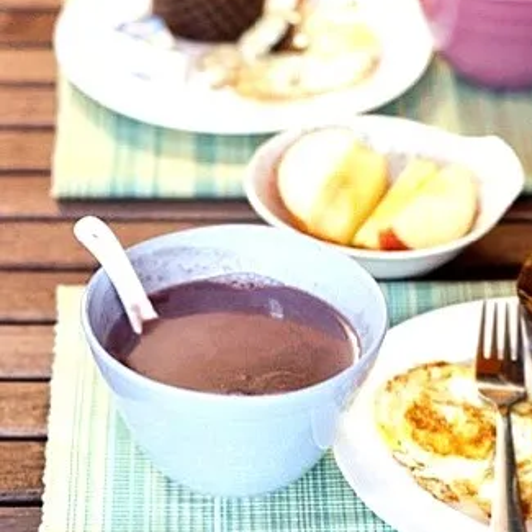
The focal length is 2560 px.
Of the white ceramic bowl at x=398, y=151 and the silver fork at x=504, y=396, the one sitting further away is the white ceramic bowl.
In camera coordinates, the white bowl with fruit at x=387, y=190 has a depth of 1.45 m.
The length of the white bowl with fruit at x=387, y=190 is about 0.15 m.
